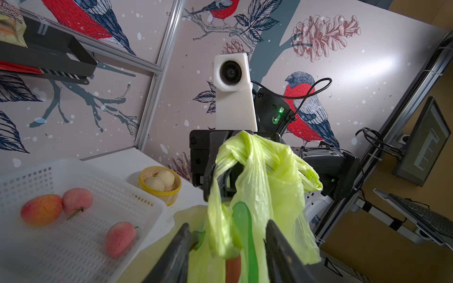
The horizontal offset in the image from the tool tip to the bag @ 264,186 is 1.1 inches to the right.
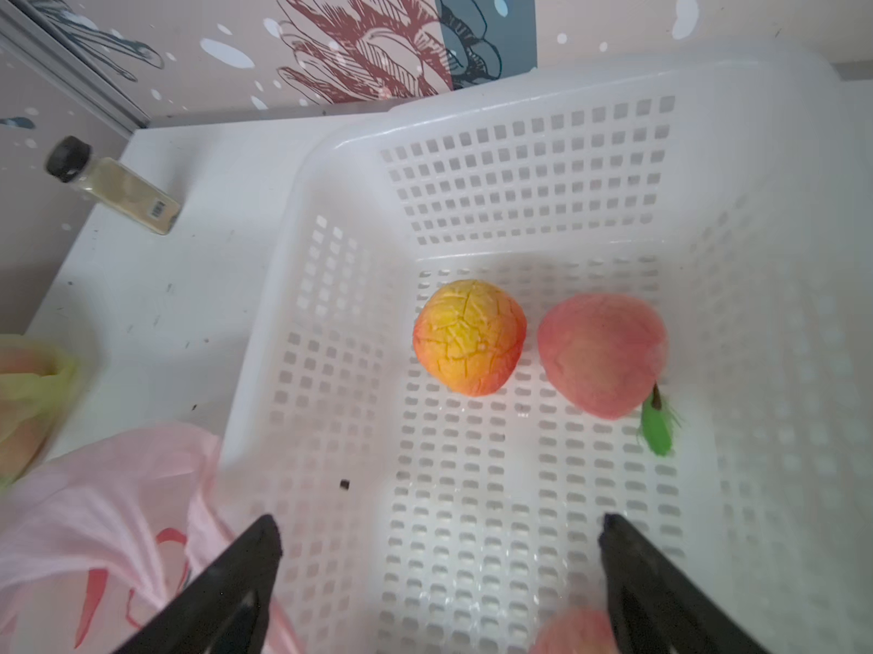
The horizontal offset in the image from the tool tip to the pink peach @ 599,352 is 3.1 inches to the right.
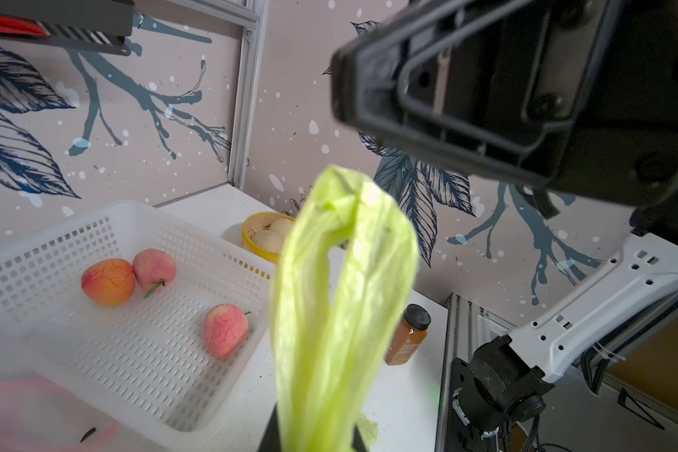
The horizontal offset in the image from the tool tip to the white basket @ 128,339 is 10.1 inches to the left.
